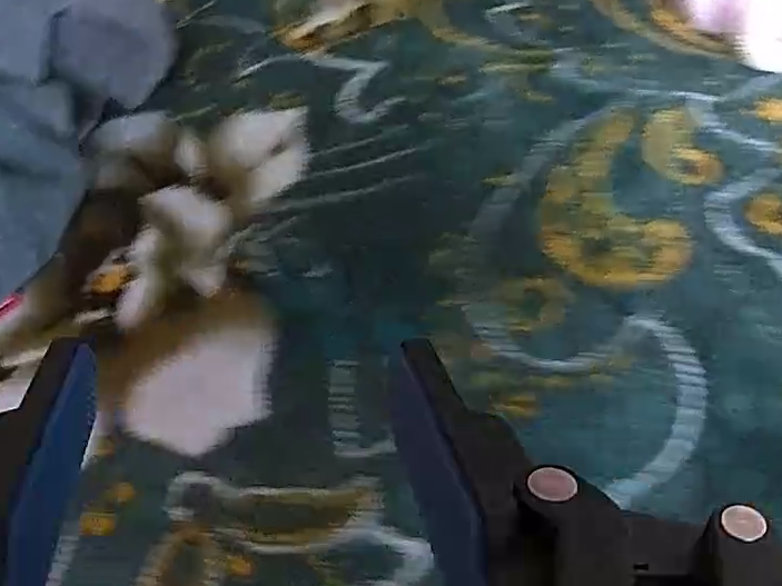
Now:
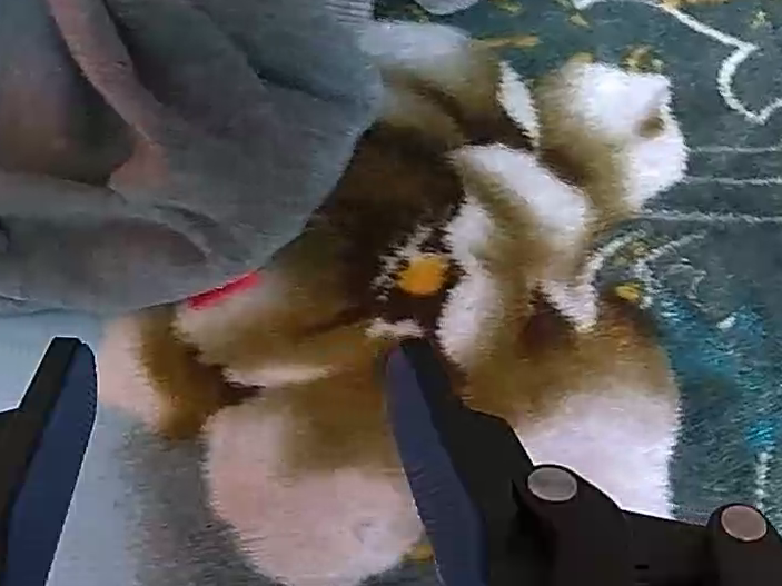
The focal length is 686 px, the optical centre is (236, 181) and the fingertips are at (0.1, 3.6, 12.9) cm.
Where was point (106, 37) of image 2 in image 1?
out of view
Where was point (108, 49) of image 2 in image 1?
out of view
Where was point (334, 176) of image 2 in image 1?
[59, 226]
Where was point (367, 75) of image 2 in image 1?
[67, 156]
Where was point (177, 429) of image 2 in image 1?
out of view
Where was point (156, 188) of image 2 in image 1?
out of view
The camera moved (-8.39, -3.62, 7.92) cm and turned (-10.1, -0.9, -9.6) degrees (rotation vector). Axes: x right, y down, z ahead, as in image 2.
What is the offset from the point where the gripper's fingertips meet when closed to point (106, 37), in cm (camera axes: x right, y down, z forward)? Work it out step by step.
Same point in image 1: out of view, so can't triangulate
Depth by eye ≈ 15.5 cm
Right of the camera ≈ -3.0 cm
Down from the camera ≈ -3.4 cm
From the fingertips = (right, down, depth) − fingertips = (-3.0, -3.4, 15.5) − (0.1, 3.6, 12.9) = (-3.1, -7.0, 2.6) cm
If I closed now, would that point be between the fingertips? no
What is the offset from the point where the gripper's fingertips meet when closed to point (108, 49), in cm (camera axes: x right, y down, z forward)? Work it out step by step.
Same point in image 1: out of view, so can't triangulate
Depth by eye ≈ 15.4 cm
Right of the camera = (x − centre x) × depth ÷ focal length = (108 − 236) × 15.4 ÷ 686 = -2.9 cm
Down from the camera = (y − centre y) × depth ÷ focal length = (49 − 181) × 15.4 ÷ 686 = -3.0 cm
From the fingertips = (right, down, depth) − fingertips = (-2.9, -3.0, 15.4) − (0.1, 3.6, 12.9) = (-3.0, -6.6, 2.5) cm
If I closed now, would that point be between the fingertips? no
